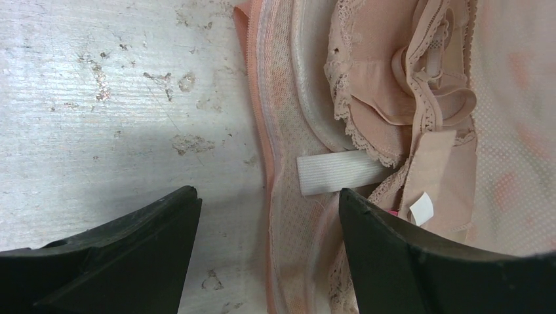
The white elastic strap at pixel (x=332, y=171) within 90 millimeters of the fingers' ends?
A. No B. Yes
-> B
